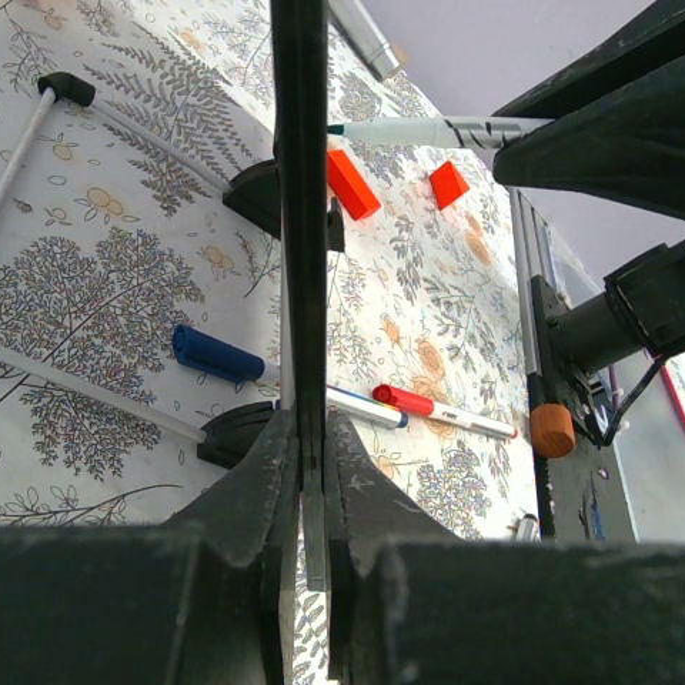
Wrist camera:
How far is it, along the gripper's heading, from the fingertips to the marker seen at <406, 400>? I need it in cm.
around 11.5 cm
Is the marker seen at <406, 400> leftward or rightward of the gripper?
right
